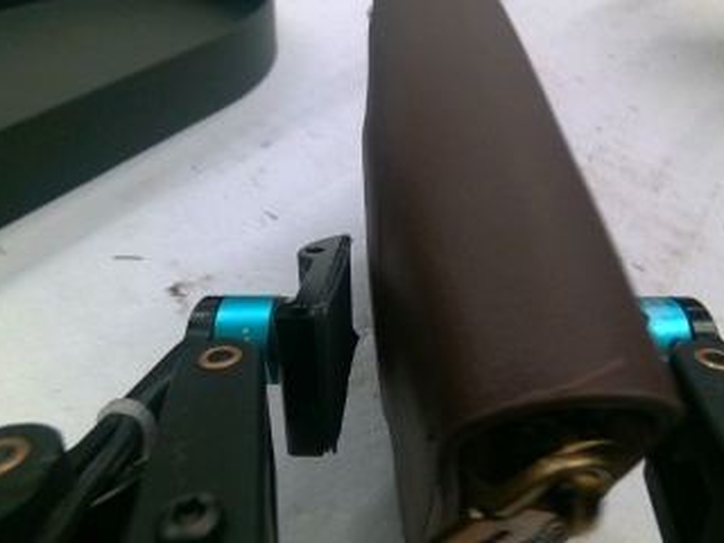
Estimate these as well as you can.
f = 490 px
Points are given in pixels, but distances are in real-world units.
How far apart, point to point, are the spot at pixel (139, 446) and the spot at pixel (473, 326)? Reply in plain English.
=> I'd say 47 millimeters.
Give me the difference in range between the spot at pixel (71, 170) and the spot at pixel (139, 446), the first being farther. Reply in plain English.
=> Estimated 100 millimeters.
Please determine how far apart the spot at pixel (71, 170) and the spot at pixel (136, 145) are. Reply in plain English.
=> About 25 millimeters, straight-line.
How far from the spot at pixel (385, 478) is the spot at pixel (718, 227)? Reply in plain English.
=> I'd say 168 millimeters.
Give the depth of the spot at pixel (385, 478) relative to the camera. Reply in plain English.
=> It's 115 millimeters away.
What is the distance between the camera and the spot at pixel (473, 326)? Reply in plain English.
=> The camera is 61 millimeters from the spot at pixel (473, 326).
